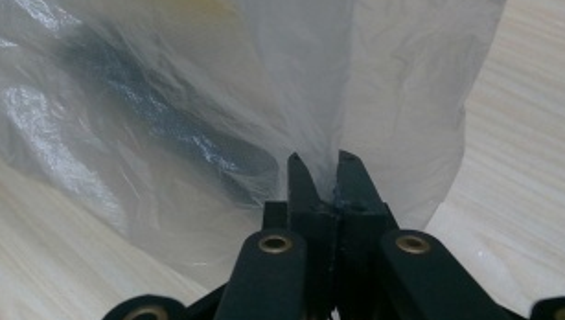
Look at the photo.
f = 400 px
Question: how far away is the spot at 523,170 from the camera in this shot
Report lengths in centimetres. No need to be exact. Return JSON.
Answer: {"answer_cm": 24}

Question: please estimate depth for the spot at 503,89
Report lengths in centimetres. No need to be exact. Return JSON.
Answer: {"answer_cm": 27}

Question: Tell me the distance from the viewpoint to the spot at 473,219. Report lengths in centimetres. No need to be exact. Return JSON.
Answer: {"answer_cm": 23}

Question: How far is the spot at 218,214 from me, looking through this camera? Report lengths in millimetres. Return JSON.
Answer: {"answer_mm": 236}

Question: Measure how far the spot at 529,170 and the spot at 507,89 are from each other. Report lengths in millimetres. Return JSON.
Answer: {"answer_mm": 60}

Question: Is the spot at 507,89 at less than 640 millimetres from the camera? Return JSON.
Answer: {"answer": true}

